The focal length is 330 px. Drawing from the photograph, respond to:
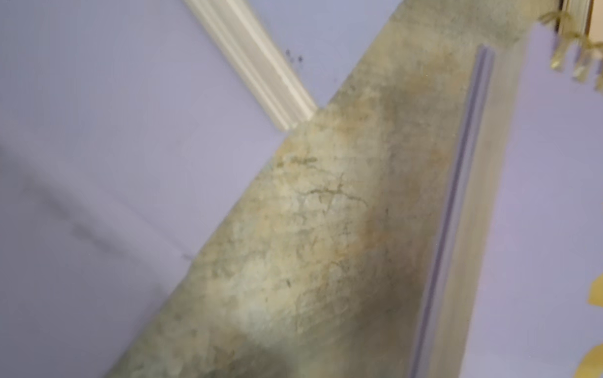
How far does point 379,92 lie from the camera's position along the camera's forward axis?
0.11 m

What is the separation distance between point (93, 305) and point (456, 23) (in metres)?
0.15

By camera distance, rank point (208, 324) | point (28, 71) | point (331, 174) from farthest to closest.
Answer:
point (331, 174)
point (208, 324)
point (28, 71)

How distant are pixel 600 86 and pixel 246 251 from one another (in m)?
0.10

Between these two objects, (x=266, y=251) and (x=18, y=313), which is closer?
(x=18, y=313)

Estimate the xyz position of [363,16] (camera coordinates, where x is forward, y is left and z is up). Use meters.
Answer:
(0.083, -0.015, 0.038)

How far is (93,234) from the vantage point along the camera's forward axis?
0.06 m

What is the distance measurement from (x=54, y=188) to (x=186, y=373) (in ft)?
0.15

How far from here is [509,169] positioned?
78 mm

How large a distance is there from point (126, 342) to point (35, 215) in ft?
0.09

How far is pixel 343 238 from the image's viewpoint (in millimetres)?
105

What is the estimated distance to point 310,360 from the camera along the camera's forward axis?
9.9cm

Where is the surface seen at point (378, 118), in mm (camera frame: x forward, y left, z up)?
(112, -25, 21)

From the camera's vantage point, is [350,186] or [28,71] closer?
[28,71]

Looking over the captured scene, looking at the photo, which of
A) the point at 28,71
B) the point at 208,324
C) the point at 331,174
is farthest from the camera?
the point at 331,174

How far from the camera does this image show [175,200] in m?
0.07

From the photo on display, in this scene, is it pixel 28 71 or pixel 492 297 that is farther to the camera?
pixel 492 297

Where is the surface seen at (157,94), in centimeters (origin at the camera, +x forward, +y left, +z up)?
(6.3, 2.7, 1.6)

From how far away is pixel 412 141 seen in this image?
12.5cm

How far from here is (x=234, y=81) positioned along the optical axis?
72mm

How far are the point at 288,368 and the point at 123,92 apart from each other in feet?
0.26

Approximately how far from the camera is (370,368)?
0.388 feet

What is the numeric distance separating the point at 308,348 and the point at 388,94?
0.08 metres
